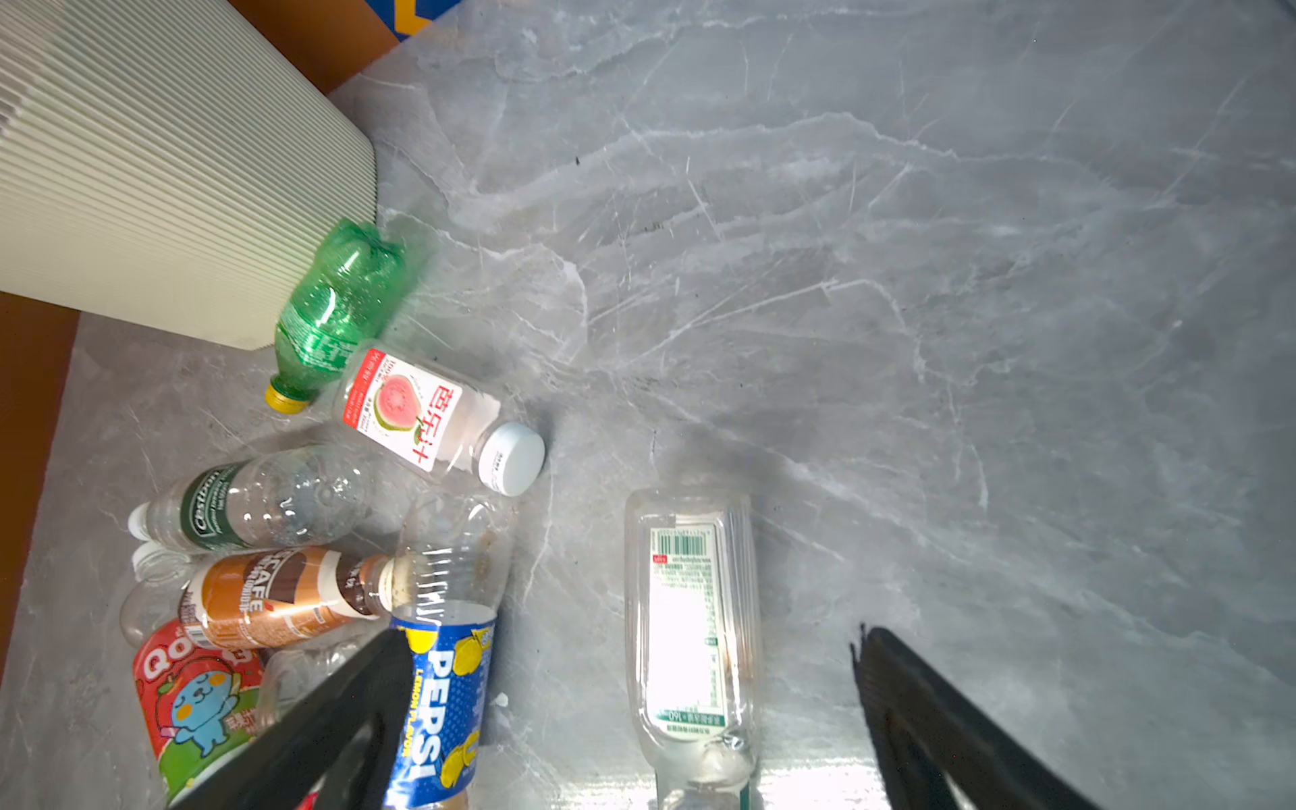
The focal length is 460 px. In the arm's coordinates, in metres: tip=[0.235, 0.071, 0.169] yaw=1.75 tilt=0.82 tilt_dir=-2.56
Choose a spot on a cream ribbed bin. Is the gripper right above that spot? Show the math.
Cream ribbed bin: at (186, 167)
Where the gripper would land: (722, 591)
Offset right in the picture ≈ -0.314 m
Offset up in the picture ≈ 0.231 m
Picture right, in the arm's axes = (cos(yaw), sin(yaw)) = (cos(1.75), sin(1.75)) = (-0.178, 0.984)
Picture up, in the arm's axes = (-sin(yaw), cos(yaw)) = (-0.984, -0.178)
Move = offset right × picture right + offset up × picture up = -0.314 × (-0.178, 0.984) + 0.231 × (-0.984, -0.178) = (-0.171, -0.350) m
Goal = tip + move = (0.235, 0.071) + (-0.171, -0.350) = (0.064, -0.279) m
Length of the move = √((-0.171)² + (-0.350)²) = 0.390 m
Lined up (within 0.02 m)? 0.390 ≥ 0.02, so no
